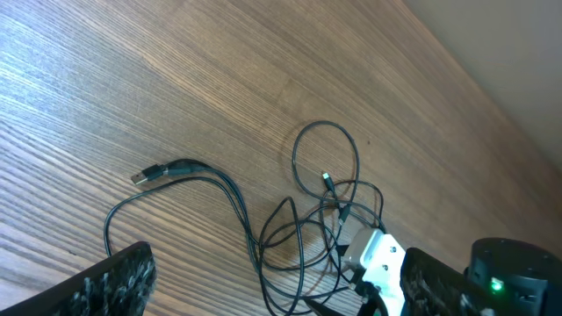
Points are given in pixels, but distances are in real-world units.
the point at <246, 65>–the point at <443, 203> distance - 449 mm.
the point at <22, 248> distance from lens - 262 mm.
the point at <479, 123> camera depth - 625 mm.
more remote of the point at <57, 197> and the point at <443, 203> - The point at <443, 203>.
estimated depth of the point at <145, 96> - 319 mm.
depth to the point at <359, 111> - 465 mm.
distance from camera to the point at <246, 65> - 379 mm.
